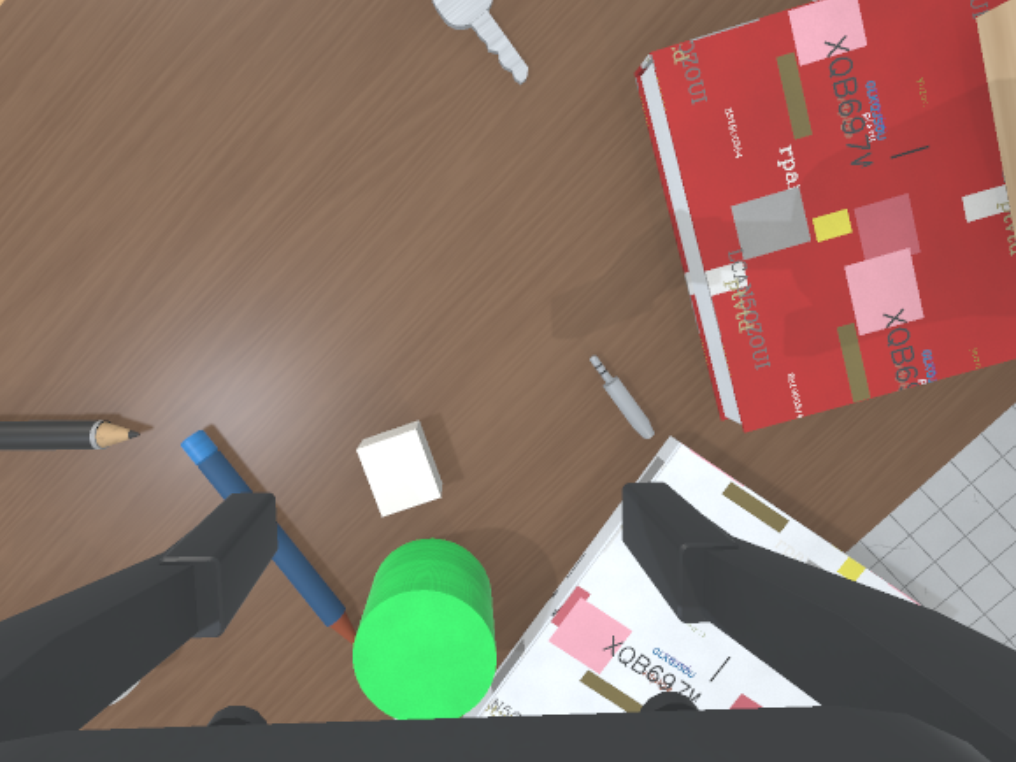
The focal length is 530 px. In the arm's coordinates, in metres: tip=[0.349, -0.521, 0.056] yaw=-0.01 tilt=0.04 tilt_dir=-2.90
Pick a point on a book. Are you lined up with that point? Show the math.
Book: pixel (841, 192)
Where the gripper would land: (458, 401)
Gap right in the picture ~ 0.154 m
Gap up in the picture ~ 0.086 m
Picture right, in the arm's axes = (cos(yaw), sin(yaw)) = (cos(-0.01), sin(-0.01)) = (1.000, -0.010)
Picture up, in the arm's axes = (-sin(yaw), cos(yaw)) = (0.010, 1.000)
Move = gap right * picture right + gap up * picture up = 0.154 * (1.000, -0.010) + 0.086 * (0.010, 1.000) = (0.155, 0.084) m
Target = tip + move = (0.349, -0.521) + (0.155, 0.084) = (0.504, -0.437) m
Length of the move = sqrt(0.155**2 + 0.084**2) = 0.176 m
Lined up (within 0.02 m)? 0.176 >= 0.02, so no
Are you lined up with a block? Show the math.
Block: pixel (400, 469)
Where the gripper would land: (458, 401)
Gap right in the picture ~ -0.025 m
Gap up in the picture ~ -0.026 m
Picture right, in the arm's axes = (cos(yaw), sin(yaw)) = (cos(-0.01), sin(-0.01)) = (1.000, -0.010)
Picture up, in the arm's axes = (-sin(yaw), cos(yaw)) = (0.010, 1.000)
Move = gap right * picture right + gap up * picture up = -0.025 * (1.000, -0.010) + (-0.026) * (0.010, 1.000) = (-0.025, -0.026) m
Target = tip + move = (0.349, -0.521) + (-0.025, -0.026) = (0.324, -0.547) m
Length of the move = sqrt((-0.025)**2 + (-0.026)**2) = 0.036 m
Lined up (within 0.02 m)? 0.036 >= 0.02, so no
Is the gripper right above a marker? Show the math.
Marker: pixel (286, 546)
Where the gripper would land: (458, 401)
Gap right in the picture ~ -0.079 m
Gap up in the picture ~ -0.065 m
Picture right, in the arm's axes = (cos(yaw), sin(yaw)) = (cos(-0.01), sin(-0.01)) = (1.000, -0.010)
Picture up, in the arm's axes = (-sin(yaw), cos(yaw)) = (0.010, 1.000)
Move = gap right * picture right + gap up * picture up = -0.079 * (1.000, -0.010) + (-0.065) * (0.010, 1.000) = (-0.080, -0.064) m
Target = tip + move = (0.349, -0.521) + (-0.080, -0.064) = (0.269, -0.585) m
Length of the move = sqrt((-0.080)**2 + (-0.064)**2) = 0.102 m
Lined up (within 0.02 m)? 0.102 >= 0.02, so no
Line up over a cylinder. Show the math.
Cylinder: pixel (427, 632)
Where the gripper would land: (458, 401)
Gap right in the picture ~ -0.013 m
Gap up in the picture ~ -0.083 m
Picture right, in the arm's axes = (cos(yaw), sin(yaw)) = (cos(-0.01), sin(-0.01)) = (1.000, -0.010)
Picture up, in the arm's axes = (-sin(yaw), cos(yaw)) = (0.010, 1.000)
Move = gap right * picture right + gap up * picture up = -0.013 * (1.000, -0.010) + (-0.083) * (0.010, 1.000) = (-0.014, -0.083) m
Target = tip + move = (0.349, -0.521) + (-0.014, -0.083) = (0.335, -0.604) m
Length of the move = sqrt((-0.014)**2 + (-0.083)**2) = 0.084 m
Lined up before moving (within 0.02 m)? 0.084 >= 0.02, so no
